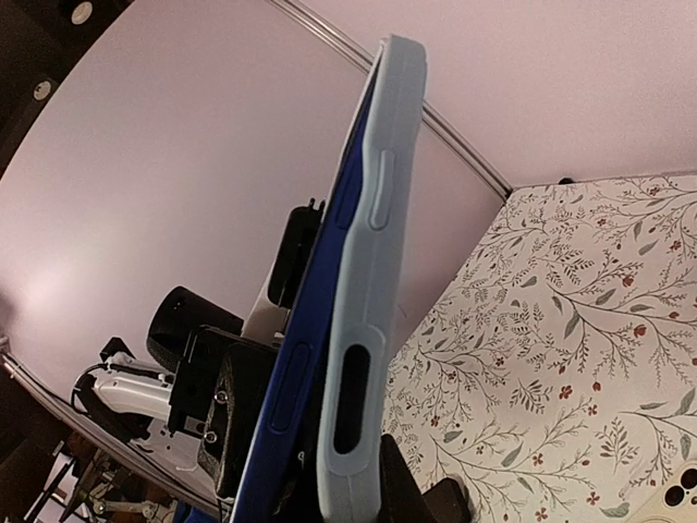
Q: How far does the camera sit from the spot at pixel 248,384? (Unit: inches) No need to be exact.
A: 5 in
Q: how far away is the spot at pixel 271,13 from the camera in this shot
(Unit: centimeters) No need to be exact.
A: 66 cm
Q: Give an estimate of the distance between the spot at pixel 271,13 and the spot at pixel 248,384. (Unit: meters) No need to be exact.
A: 0.78 m
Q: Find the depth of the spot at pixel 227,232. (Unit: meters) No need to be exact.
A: 0.69 m
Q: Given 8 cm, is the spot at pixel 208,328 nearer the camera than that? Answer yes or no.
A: No
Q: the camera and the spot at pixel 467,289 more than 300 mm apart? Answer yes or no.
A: Yes
